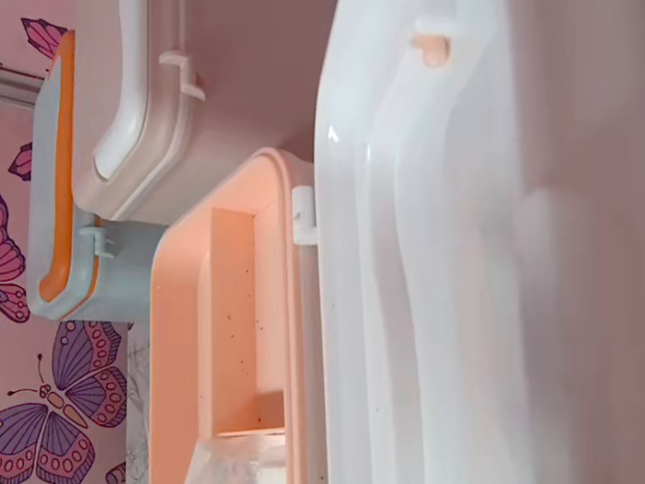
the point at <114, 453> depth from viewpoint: 85.5 centimeters.
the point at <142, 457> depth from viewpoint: 74.1 centimeters.
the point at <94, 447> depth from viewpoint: 84.0 centimeters.
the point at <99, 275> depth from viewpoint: 49.5 centimeters.
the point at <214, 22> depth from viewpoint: 38.6 centimeters.
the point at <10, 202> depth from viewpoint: 86.6 centimeters.
